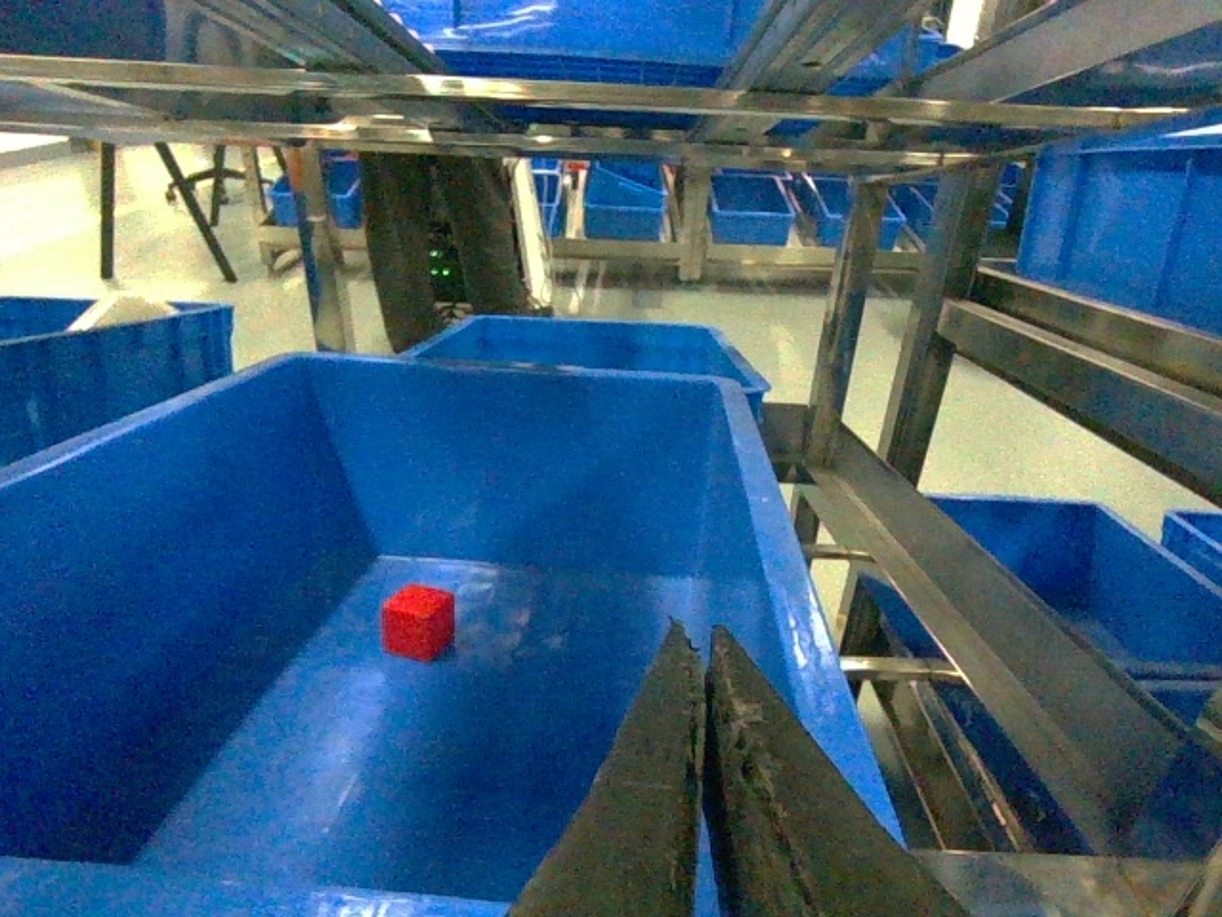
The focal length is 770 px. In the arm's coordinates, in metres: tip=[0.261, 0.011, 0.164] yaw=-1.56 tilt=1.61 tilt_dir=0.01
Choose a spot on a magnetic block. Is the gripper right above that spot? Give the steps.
Magnetic block: at (421, 621)
Spot straight below the gripper: below the picture
Gap right in the picture ≈ -0.141 m
Gap up in the picture ≈ 0.316 m
Picture right, in the arm's axes = (cos(yaw), sin(yaw)) = (cos(-1.56), sin(-1.56)) = (0.011, -1.000)
Picture up, in the arm's axes = (-sin(yaw), cos(yaw)) = (1.000, 0.011)
Move = gap right × picture right + gap up × picture up = -0.141 × (0.011, -1.000) + 0.316 × (1.000, 0.011) = (0.314, 0.144) m
Goal = tip + move = (0.261, 0.011) + (0.314, 0.144) = (0.575, 0.155) m
Distance to move = √(0.314² + 0.144²) = 0.345 m
Lined up (within 0.02 m)? 0.345 ≥ 0.02, so no
